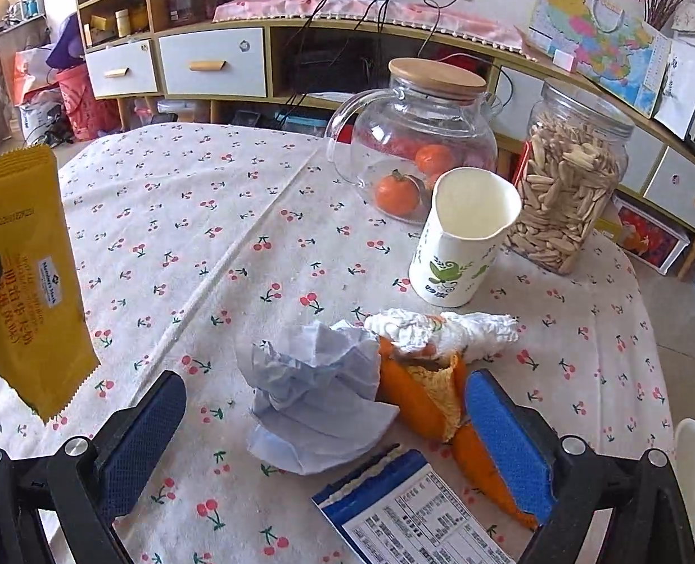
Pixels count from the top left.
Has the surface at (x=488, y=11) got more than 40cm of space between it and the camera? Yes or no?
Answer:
Yes
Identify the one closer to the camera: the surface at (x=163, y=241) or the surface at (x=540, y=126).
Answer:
surface at (x=540, y=126)
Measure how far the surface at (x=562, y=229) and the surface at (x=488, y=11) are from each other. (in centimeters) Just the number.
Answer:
85.6
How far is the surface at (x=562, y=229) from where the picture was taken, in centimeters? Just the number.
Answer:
25.9
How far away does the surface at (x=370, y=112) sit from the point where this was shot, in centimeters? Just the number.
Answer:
27.3
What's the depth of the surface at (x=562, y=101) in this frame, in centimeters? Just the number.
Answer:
19.4
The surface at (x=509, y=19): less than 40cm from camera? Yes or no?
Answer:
No
